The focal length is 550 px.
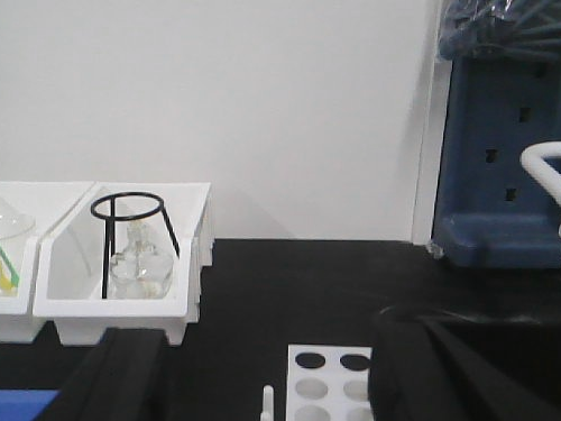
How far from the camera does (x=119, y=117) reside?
0.78 meters

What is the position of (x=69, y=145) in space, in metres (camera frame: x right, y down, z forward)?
(-0.303, -0.093, 0.794)

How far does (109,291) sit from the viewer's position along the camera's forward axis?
2.035ft

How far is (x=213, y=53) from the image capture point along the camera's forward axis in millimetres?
742

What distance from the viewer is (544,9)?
24.96 inches

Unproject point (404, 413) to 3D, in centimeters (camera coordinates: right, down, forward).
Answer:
(1.9, 3.2, 8.8)

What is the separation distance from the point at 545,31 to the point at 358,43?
8.64 inches

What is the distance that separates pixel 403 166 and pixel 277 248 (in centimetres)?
21.7

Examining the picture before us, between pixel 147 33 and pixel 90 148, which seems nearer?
pixel 147 33

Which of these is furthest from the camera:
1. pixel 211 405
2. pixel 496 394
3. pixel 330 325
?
pixel 330 325

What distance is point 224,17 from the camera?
72.5cm

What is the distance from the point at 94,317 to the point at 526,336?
0.48 m

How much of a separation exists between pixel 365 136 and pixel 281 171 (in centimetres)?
12.9

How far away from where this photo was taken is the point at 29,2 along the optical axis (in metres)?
0.72

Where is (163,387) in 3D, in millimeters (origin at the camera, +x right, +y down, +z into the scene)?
(-21, 32, 100)

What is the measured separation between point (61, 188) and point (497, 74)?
592mm

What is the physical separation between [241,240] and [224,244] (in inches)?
1.05

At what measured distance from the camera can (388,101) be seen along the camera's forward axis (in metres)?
0.77

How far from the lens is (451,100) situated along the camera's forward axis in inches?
29.16

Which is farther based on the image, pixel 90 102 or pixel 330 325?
pixel 90 102

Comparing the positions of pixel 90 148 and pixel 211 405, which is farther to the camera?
pixel 90 148

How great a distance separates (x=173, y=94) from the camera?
2.508 feet

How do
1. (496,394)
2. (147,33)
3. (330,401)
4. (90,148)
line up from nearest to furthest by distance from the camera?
(496,394) → (330,401) → (147,33) → (90,148)
